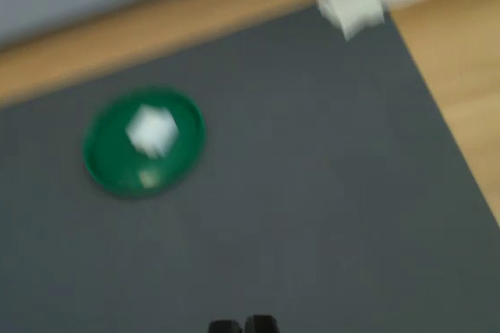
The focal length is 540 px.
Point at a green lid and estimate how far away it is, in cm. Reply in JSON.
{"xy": [121, 167], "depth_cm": 37.7}
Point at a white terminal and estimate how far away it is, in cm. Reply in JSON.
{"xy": [152, 128], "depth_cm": 37.4}
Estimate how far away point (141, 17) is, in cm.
44.8
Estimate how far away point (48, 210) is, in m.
0.380
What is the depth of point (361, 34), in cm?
38.3
